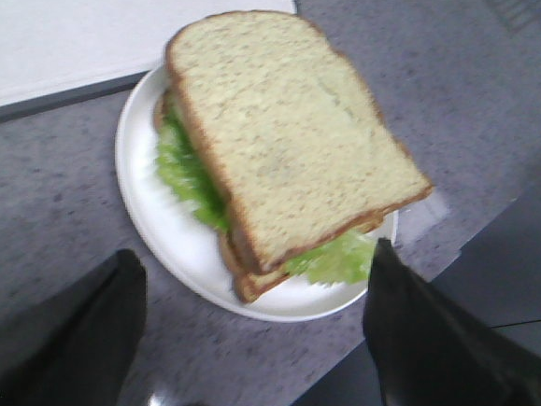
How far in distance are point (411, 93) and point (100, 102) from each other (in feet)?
0.843

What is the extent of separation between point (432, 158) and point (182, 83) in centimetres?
23.2

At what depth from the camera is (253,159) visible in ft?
0.730

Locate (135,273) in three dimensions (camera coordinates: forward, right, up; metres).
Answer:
(0.110, -0.032, -0.017)

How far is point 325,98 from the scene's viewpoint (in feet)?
0.816

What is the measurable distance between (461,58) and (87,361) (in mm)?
455

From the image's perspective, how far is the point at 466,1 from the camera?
49.1 centimetres

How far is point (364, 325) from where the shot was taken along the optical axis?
119 millimetres

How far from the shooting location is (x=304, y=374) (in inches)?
10.38

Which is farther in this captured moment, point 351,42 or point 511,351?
point 351,42

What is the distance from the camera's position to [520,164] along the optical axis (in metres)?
0.423

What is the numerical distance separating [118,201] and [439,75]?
31.6 cm

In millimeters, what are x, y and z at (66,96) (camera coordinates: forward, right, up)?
(253, -113, 59)

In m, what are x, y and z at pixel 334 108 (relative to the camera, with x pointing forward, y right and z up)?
(0.248, 0.035, 0.052)

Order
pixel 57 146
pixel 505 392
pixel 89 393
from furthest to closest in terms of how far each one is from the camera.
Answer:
pixel 57 146, pixel 89 393, pixel 505 392

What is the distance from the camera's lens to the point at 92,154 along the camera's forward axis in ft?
0.835

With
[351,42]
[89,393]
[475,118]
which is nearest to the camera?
[89,393]

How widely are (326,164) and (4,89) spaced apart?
173 millimetres

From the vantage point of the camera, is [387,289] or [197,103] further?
[197,103]

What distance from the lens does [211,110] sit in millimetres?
224

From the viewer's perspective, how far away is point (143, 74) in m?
0.280

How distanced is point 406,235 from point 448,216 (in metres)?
0.048

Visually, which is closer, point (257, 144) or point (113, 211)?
point (257, 144)
